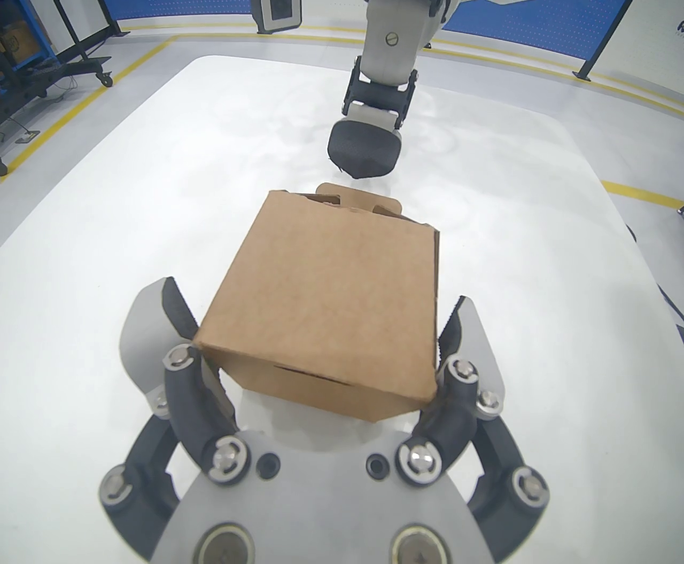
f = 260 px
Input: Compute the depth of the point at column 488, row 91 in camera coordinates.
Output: roughly 174.0cm
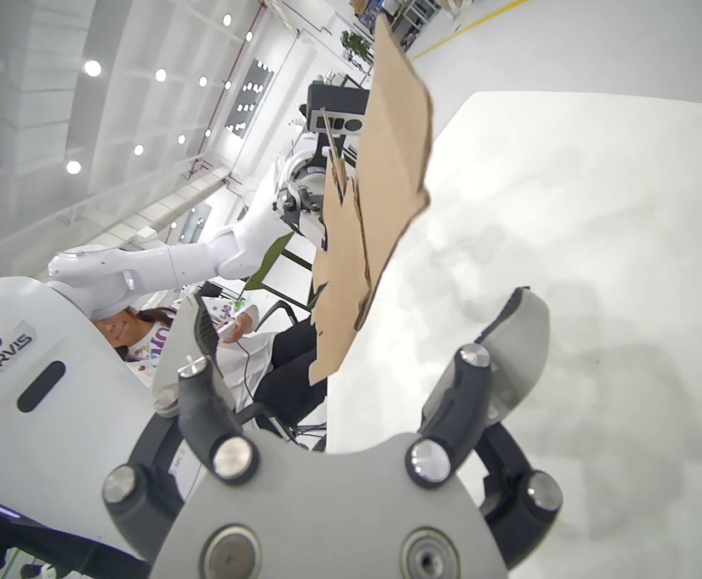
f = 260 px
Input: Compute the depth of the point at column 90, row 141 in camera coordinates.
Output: roughly 347.4cm
